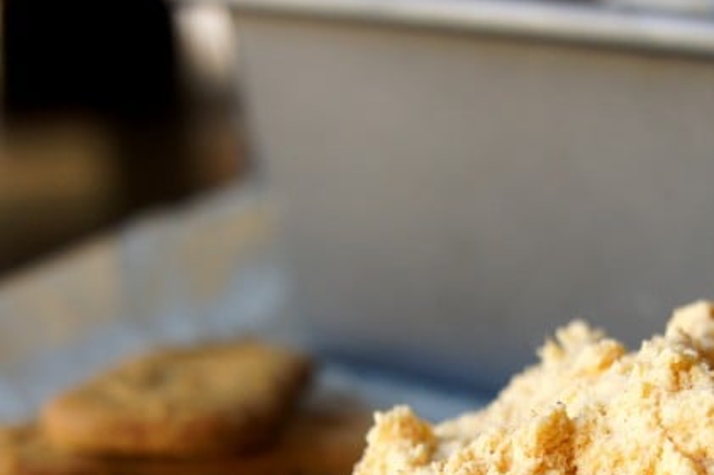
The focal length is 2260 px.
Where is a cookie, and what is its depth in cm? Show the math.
Pixel: (180, 401)
Opposite edges: (44, 424), (309, 377)
Apparent size = √((309 − 44)² + (424 − 377)²) = 269 px
Real size ≈ 4.2 cm
Distance from the camera = focal length × real size / apparent size = 2260 × 4.2 / 269 = 35.3 cm
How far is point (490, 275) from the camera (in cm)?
39.4
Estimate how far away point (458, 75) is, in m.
0.373
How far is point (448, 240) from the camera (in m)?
0.396
